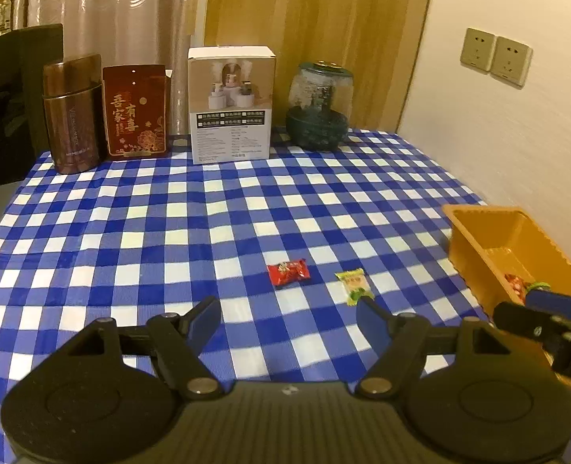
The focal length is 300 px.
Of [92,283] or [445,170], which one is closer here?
[92,283]

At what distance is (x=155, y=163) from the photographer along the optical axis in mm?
463

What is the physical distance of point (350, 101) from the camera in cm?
51.1

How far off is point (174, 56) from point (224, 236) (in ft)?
3.899

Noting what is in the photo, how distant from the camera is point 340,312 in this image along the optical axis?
0.927 feet

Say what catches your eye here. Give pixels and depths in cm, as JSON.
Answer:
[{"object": "checked counter", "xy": [138, 232], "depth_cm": 33.2}, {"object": "green candy", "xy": [354, 285], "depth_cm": 29.8}, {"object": "red candy", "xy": [288, 272], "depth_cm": 29.8}]

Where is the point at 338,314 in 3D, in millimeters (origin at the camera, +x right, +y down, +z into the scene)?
(51, 81, 279)

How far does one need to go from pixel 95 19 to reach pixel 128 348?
4.847 feet

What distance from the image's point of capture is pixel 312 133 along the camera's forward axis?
0.535 metres

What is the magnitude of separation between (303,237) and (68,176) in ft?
1.338

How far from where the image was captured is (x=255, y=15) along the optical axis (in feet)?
1.474

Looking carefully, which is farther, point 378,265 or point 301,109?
point 301,109

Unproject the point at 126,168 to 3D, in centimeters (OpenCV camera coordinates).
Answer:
(-26.9, -10.6, 44.0)

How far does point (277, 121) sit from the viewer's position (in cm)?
61.7

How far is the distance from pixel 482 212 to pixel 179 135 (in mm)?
566

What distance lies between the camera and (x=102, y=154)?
0.441m

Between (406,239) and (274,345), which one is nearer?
(274,345)

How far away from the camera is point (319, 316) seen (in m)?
0.276
